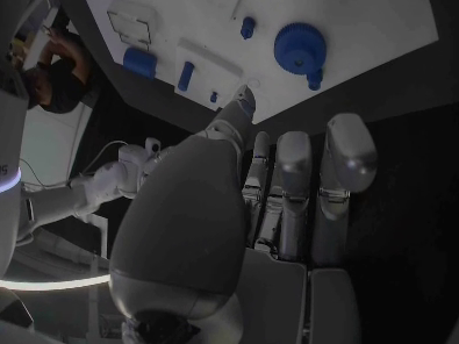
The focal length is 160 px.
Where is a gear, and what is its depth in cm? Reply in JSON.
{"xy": [296, 49], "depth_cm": 14.5}
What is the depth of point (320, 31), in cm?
13.1
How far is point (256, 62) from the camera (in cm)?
21.3
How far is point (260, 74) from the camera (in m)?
0.236
